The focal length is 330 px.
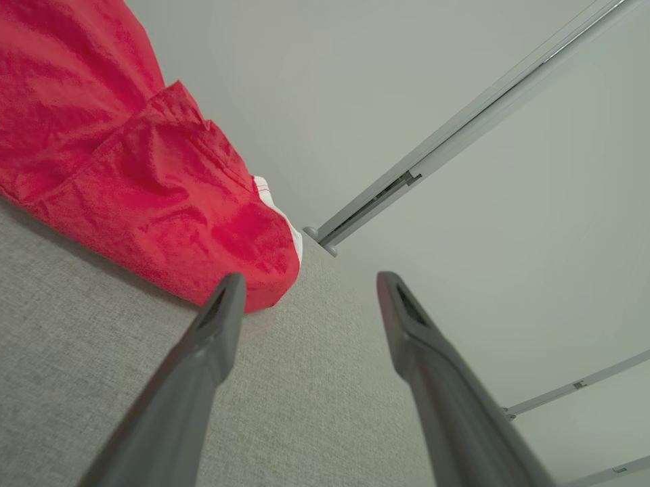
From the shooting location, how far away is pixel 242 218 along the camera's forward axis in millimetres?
251

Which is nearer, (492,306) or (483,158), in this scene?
(483,158)

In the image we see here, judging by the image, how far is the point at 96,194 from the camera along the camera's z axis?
16.7 cm

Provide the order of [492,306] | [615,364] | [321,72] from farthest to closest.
[615,364], [492,306], [321,72]

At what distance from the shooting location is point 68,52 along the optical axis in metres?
0.18

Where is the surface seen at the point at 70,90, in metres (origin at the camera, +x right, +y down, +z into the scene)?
(-0.135, -0.081, 0.172)

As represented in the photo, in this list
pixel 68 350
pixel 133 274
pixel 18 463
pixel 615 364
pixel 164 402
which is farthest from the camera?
pixel 615 364

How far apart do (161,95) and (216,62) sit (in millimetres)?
526

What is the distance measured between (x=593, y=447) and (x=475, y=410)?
167.1 centimetres

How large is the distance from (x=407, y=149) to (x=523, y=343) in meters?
0.73

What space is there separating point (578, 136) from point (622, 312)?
1.928ft

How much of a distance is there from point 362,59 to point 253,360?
583 millimetres

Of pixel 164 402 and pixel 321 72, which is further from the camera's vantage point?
pixel 321 72

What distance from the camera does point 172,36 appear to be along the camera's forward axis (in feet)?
1.96

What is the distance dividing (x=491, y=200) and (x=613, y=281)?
455 millimetres

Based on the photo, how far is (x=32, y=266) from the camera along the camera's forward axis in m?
0.16

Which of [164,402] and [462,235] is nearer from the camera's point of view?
[164,402]

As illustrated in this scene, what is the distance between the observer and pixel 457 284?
89.3 centimetres

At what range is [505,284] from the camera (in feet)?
2.92

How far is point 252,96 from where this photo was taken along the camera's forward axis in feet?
2.14

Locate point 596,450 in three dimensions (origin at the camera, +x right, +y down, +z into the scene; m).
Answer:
(1.007, 0.765, 1.172)

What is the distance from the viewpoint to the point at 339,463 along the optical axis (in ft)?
0.73

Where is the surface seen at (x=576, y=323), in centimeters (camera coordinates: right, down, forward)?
(73.2, 23.4, 95.9)
